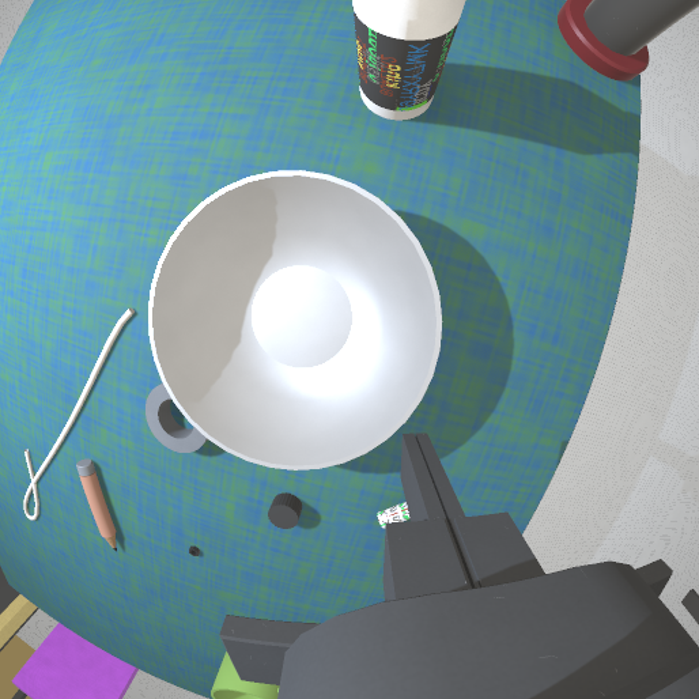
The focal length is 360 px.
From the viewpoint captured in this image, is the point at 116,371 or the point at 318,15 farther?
the point at 116,371

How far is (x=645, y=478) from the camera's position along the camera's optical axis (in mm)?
1057

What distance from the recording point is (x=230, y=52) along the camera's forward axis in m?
0.206

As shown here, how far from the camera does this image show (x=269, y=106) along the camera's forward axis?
21.6 centimetres

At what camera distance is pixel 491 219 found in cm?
22.2

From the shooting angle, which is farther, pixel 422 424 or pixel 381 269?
pixel 422 424

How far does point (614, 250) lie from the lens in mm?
218

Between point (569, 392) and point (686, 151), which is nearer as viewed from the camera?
point (569, 392)

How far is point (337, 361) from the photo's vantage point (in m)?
0.243

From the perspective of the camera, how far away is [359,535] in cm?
27.5

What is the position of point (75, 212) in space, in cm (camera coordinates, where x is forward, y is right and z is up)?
(23.8, -24.1, 11.9)

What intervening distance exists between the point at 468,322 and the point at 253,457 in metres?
0.165

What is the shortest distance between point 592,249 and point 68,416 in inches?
18.91

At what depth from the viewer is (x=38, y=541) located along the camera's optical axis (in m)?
0.327

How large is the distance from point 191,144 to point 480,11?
257mm

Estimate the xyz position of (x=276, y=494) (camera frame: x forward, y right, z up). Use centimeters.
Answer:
(27.2, -5.9, -11.7)

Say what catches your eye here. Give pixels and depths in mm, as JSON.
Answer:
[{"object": "bowl", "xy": [295, 320], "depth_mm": 240}, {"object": "bottle", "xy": [404, 34], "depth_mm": 116}, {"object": "marker", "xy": [97, 501], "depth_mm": 276}, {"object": "cap", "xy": [284, 510], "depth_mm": 255}]

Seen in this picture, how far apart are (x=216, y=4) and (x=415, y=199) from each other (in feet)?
0.837
